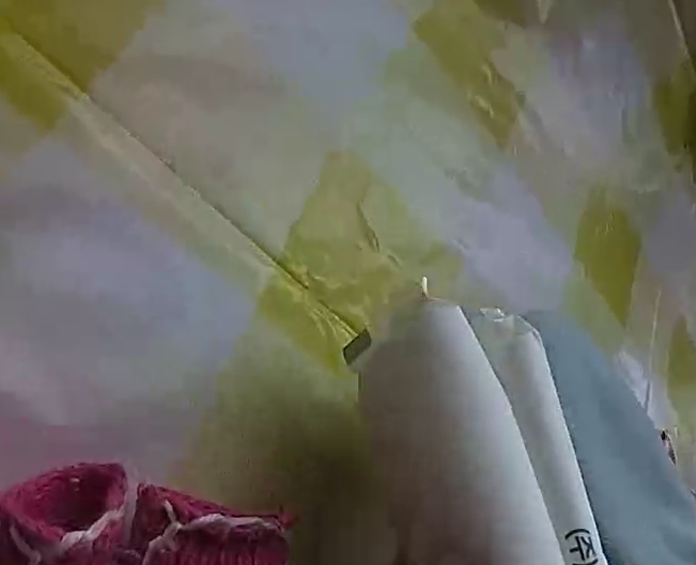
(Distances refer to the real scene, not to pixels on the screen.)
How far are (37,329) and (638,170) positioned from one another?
0.922 ft

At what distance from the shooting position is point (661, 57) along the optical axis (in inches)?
11.31

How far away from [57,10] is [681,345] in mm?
335

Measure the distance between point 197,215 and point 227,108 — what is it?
2.6 centimetres

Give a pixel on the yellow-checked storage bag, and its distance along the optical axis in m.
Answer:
(62, 119), 0.113 m

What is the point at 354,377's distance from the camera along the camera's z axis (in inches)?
6.05

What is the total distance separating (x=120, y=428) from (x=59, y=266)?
3.0 centimetres

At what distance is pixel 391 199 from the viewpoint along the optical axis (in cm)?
17.6

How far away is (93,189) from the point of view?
0.116 m

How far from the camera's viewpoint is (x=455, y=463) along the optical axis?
0.103 m

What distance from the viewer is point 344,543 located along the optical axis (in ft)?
0.463

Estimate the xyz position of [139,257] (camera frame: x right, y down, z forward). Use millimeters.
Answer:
(-40, -6, 121)

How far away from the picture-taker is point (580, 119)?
266 millimetres

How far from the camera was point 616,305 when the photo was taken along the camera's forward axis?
27.4 centimetres

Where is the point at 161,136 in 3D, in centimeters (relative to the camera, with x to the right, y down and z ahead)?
(-3.9, -3.0, 12.9)

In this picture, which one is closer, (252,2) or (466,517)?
(466,517)

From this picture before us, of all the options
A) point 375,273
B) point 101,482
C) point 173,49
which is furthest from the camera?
point 375,273
